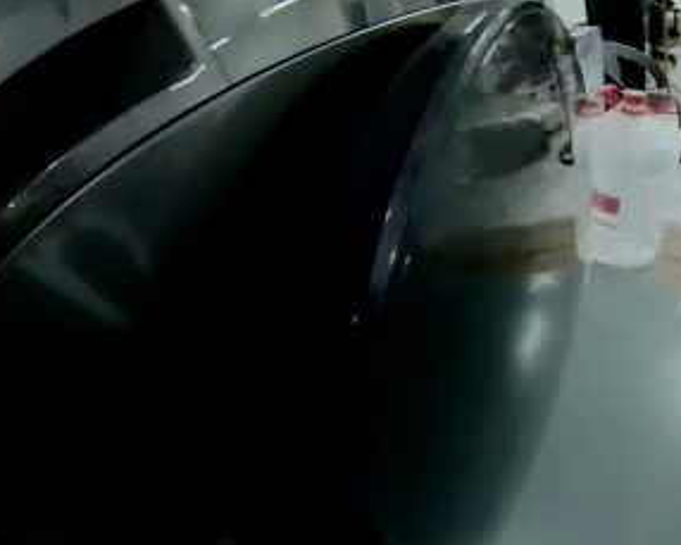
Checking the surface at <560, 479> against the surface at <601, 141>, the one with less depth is the surface at <560, 479>.
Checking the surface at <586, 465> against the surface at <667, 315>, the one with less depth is the surface at <586, 465>.
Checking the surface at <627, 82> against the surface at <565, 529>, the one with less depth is the surface at <565, 529>.
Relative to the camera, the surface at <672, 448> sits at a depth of 47.9 cm.
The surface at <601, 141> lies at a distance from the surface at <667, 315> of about 51.8 cm.
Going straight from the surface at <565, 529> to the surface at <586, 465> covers 13.9 cm.
